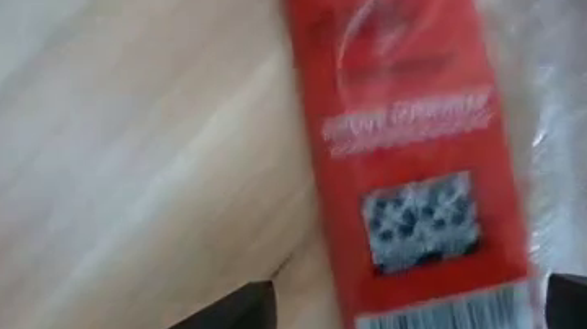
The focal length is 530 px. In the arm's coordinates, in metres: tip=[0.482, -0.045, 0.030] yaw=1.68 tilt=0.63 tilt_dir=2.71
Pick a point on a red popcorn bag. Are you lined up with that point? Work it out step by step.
Red popcorn bag: at (398, 85)
Going straight down, the gripper lands at: (410, 302)
Gap right in the picture ≈ -0.004 m
Gap up in the picture ≈ 0.044 m
Picture right, in the arm's axes = (cos(yaw), sin(yaw)) = (cos(1.68), sin(1.68)) = (-0.109, 0.994)
Picture up, in the arm's axes = (-sin(yaw), cos(yaw)) = (-0.994, -0.109)
Move = gap right × picture right + gap up × picture up = -0.004 × (-0.109, 0.994) + 0.044 × (-0.994, -0.109) = (-0.043, -0.009) m
Target = tip + move = (0.482, -0.045) + (-0.043, -0.009) = (0.439, -0.054) m
Distance to move = √((-0.043)² + (-0.009)²) = 0.044 m
Lined up (within 0.02 m)? 0.044 ≥ 0.02, so no
